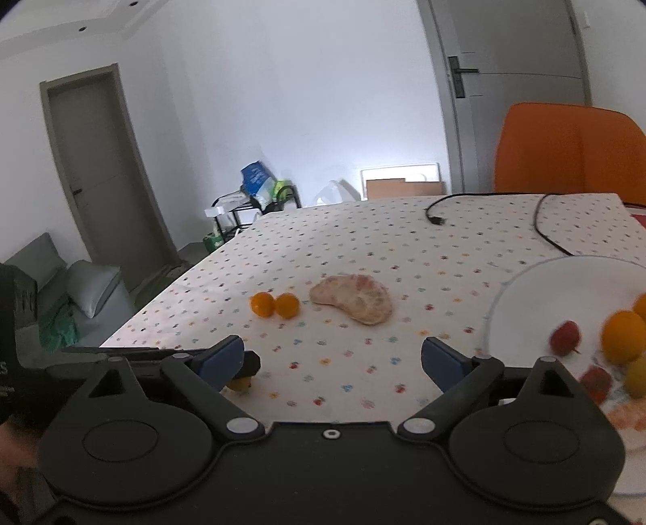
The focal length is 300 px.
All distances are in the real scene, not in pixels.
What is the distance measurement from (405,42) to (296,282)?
158.7 centimetres

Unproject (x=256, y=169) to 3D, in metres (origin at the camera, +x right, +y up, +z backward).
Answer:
(-0.504, 0.653, -1.897)

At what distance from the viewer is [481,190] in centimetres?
152.2

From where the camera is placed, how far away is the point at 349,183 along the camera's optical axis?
1.842 meters

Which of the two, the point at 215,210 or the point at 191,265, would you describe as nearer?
the point at 215,210

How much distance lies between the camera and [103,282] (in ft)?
4.139

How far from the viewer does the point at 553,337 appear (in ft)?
0.535

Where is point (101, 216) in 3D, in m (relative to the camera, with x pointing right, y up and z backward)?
(-1.967, 0.436, -1.996)

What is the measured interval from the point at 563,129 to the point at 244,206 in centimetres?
196.1

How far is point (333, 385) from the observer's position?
209mm

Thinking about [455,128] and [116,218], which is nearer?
[455,128]

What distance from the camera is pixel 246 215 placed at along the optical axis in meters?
2.236

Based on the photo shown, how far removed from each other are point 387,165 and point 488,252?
150.4 cm

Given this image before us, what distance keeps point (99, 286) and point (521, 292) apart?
173.6 centimetres

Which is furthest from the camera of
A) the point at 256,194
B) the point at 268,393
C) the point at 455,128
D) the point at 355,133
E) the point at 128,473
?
the point at 256,194

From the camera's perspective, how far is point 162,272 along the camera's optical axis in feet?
8.202

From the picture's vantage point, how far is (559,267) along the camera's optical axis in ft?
0.655

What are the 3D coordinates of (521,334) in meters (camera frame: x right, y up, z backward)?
(0.129, -0.045, -0.172)

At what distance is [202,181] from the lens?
2.274m

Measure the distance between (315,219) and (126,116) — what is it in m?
2.650

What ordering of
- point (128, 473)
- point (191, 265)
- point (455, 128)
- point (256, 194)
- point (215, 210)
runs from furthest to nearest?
point (191, 265)
point (215, 210)
point (256, 194)
point (455, 128)
point (128, 473)

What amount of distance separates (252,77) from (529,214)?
1.942 metres

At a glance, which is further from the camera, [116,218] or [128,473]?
[116,218]
